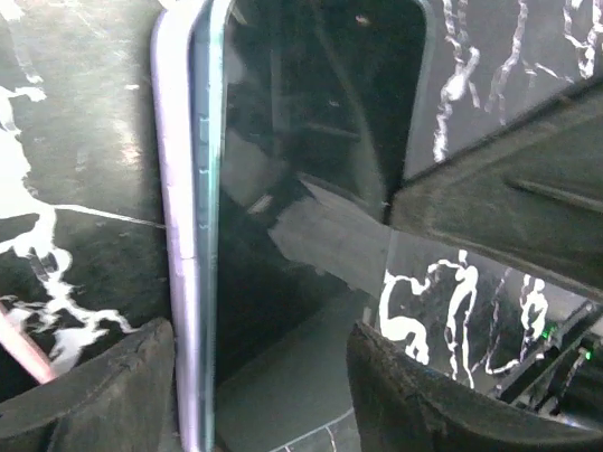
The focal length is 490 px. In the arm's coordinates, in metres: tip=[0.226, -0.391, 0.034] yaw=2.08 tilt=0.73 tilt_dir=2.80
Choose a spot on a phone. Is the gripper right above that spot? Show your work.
Phone: pixel (308, 72)
Going straight down, the gripper lands at: (230, 309)
Offset right in the image ≈ 0.028 m
Offset up in the image ≈ 0.074 m
Image right, in the arm's axes = (cos(yaw), sin(yaw)) = (cos(2.08), sin(2.08)) = (-0.487, 0.873)
Image up, in the arm's axes = (-sin(yaw), cos(yaw)) = (-0.873, -0.487)
Move = offset right × image right + offset up × image up = 0.028 × (-0.487, 0.873) + 0.074 × (-0.873, -0.487) = (-0.078, -0.012) m
New position = tip + move = (0.226, -0.391) + (-0.078, -0.012) = (0.148, -0.403) m
Distance to move = √((-0.078)² + (-0.012)²) = 0.079 m
Lined up (within 0.02 m)? 0.079 ≥ 0.02, so no
